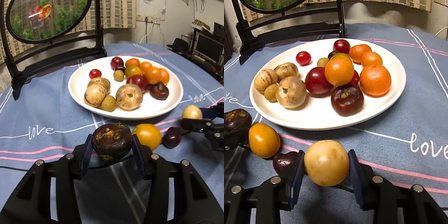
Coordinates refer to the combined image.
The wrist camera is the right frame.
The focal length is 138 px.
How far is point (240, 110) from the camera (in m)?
0.157
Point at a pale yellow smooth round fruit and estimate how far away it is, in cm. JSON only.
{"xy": [327, 163], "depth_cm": 9.5}
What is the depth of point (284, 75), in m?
0.209
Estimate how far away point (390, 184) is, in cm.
7.0
